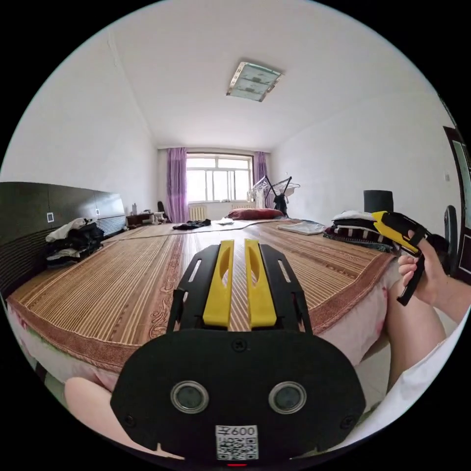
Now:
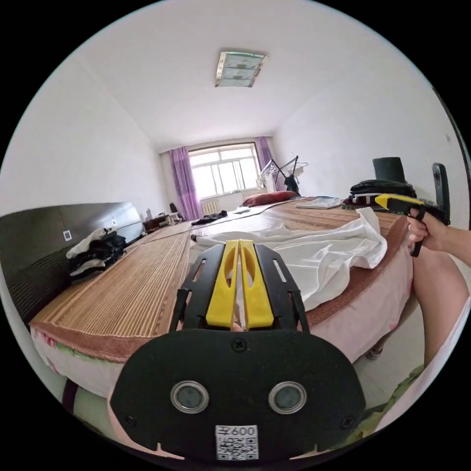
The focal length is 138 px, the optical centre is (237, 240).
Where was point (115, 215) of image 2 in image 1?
[100, 205]
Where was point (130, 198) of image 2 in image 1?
[119, 189]
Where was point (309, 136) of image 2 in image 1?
[306, 159]
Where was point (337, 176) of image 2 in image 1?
[326, 202]
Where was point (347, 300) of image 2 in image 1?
hidden
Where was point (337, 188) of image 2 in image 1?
[323, 215]
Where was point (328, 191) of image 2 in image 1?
[314, 216]
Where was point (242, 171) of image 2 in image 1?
[235, 182]
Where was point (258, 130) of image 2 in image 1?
[259, 145]
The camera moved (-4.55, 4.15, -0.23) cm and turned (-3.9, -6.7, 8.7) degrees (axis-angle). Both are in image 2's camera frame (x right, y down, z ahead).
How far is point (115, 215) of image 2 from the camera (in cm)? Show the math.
Match in image 1: (100, 205)
Lens distortion: too large to triangulate
Estimated depth ≈ 145.8 cm
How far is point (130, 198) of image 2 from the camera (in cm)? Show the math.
Match in image 1: (119, 189)
Lens distortion: too large to triangulate
Estimated depth ≈ 199.2 cm
